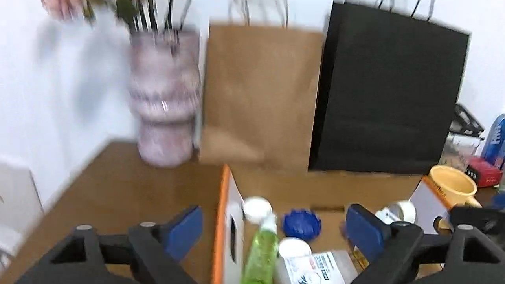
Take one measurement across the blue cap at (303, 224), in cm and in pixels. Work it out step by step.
True size ≈ 5.7 cm
Edges: (281, 219), (321, 229)
Size in pixels = √((321 − 281)² + (229 − 219)²) = 41 px
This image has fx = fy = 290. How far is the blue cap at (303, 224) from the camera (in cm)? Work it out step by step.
Depth = focal length × true size / size in pixels = 290 × 5.7 / 41 = 40.3 cm
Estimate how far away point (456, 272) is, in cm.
6.0
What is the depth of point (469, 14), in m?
0.510
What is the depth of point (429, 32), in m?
0.432
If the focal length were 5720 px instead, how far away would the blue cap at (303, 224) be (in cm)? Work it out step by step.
Depth = focal length × true size / size in pixels = 5720 × 5.7 / 41 = 795.2 cm
